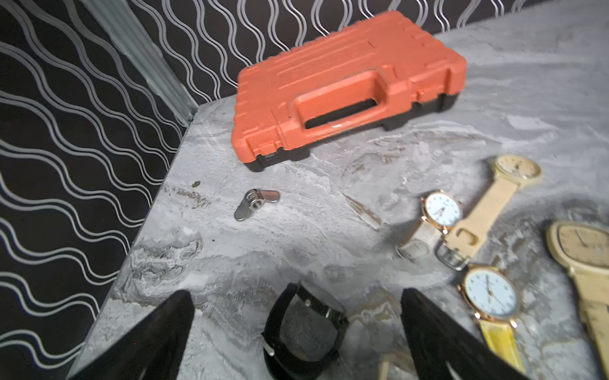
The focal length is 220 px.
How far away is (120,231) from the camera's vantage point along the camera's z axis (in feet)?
1.10

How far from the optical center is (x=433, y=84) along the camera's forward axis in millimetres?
231

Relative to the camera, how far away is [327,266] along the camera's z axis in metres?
0.20

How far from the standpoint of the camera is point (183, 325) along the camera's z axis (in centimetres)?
9.2

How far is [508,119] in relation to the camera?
0.767 ft

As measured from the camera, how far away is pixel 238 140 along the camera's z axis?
25.2 centimetres

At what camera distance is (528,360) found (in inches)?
5.57

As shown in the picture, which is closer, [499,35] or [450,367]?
[450,367]

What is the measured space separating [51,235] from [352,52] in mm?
437

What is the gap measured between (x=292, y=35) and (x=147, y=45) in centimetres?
27.5

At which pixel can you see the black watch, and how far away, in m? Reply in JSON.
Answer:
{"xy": [303, 335], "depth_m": 0.179}

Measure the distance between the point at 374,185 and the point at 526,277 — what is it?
12.7 centimetres

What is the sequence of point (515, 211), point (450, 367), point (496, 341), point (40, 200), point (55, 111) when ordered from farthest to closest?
point (55, 111), point (40, 200), point (515, 211), point (496, 341), point (450, 367)

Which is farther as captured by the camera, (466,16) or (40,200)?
(466,16)

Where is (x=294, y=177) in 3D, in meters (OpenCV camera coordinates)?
(-0.013, -0.015, 0.272)

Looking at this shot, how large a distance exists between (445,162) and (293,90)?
191mm

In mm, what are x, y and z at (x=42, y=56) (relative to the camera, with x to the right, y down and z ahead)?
(-340, -161, 264)

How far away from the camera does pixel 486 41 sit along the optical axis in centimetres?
31.2
